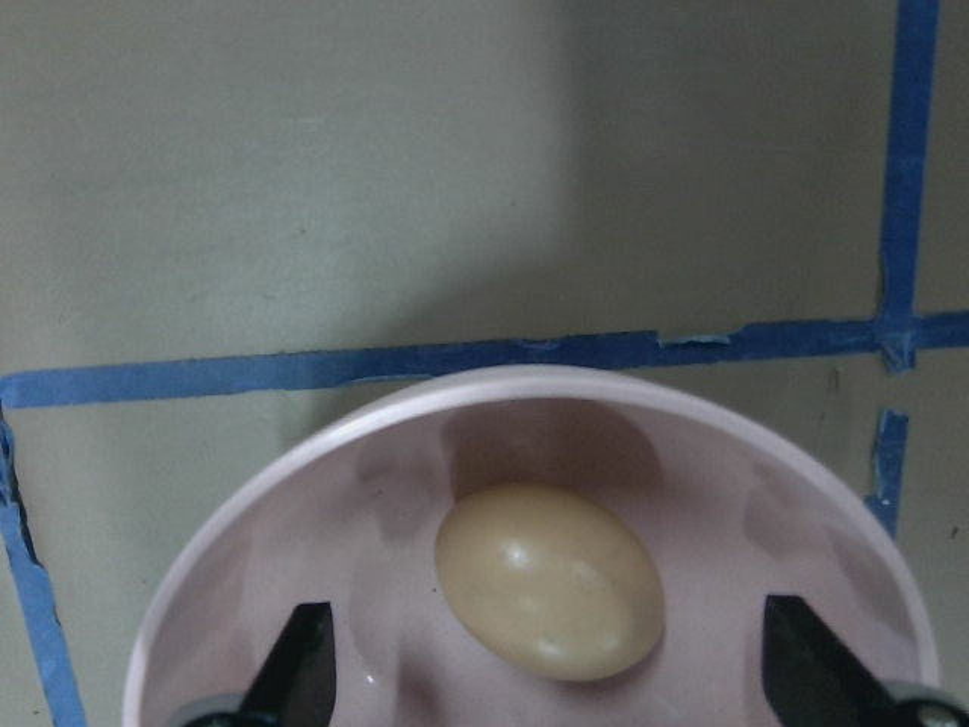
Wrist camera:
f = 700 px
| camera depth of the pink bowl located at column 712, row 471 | 6.7 in |
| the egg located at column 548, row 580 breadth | 2.3 in |
